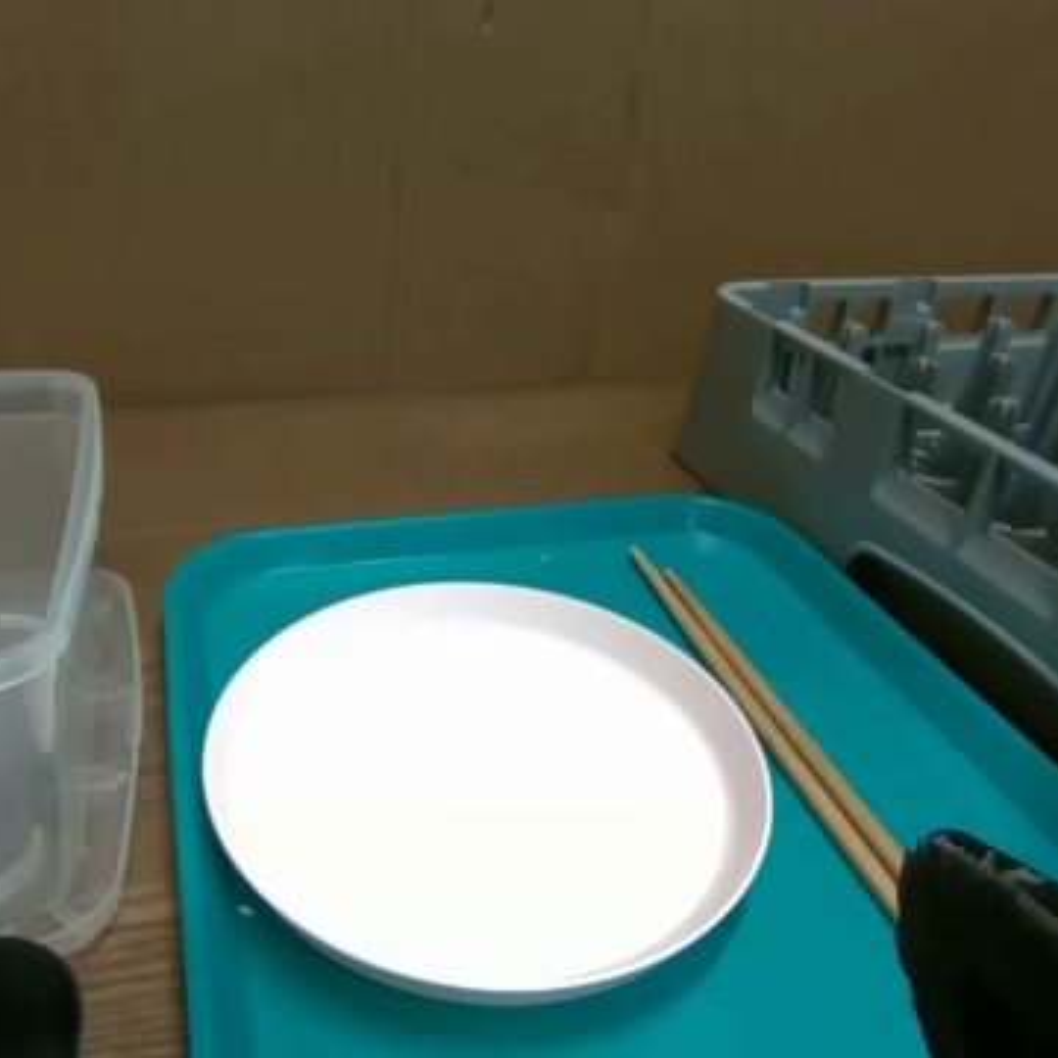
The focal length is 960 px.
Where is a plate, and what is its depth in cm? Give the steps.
Position in the image: (486, 780)
Endpoints: (204, 793), (771, 793)
Size in pixels = 771 − 204 = 567 px
Physical size ≈ 18.3 cm
Distance = focal length × physical size / size in pixels = 960 × 18.3 / 567 = 31.0 cm
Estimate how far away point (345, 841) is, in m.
0.302
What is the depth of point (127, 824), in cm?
30.4
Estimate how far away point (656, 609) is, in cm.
43.1
